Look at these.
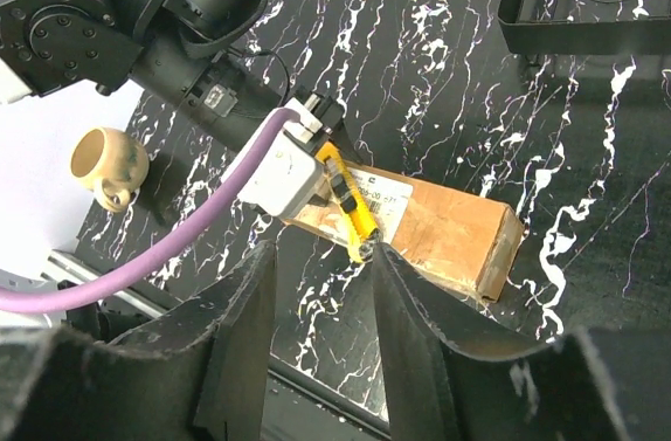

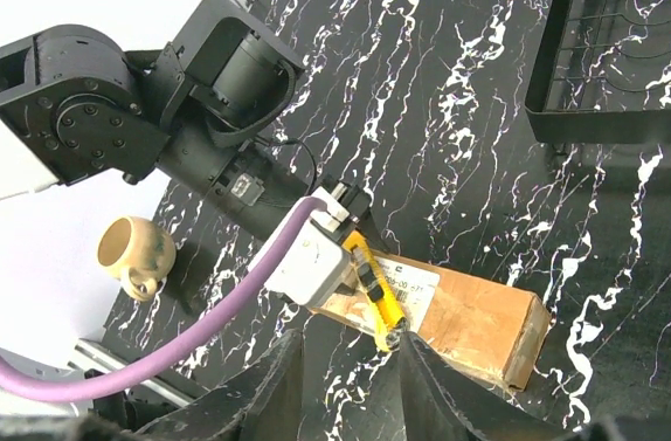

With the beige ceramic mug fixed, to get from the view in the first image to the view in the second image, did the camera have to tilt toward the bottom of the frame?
no
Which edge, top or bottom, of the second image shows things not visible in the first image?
top
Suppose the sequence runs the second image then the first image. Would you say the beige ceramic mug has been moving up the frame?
yes
